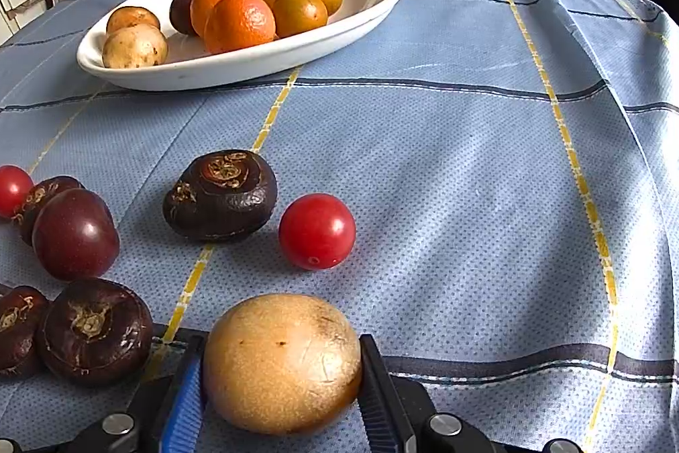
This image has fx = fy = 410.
Give the depth of the pale tan round fruit at (282, 367) relative to the camera. Round it. Tell me briefly. Depth: 0.10 metres.
width of the pale tan round fruit at (282, 367)? Round it. Tell me briefly. About 0.04 metres.
How far is the dark fruit at (226, 194) located from the pale tan round fruit at (282, 367)? Round it. Tell me briefly. Close to 0.08 metres.
Give me the width of the dark fruit at (226, 194), please. Round it. Tell me briefly. Probably around 0.05 metres.
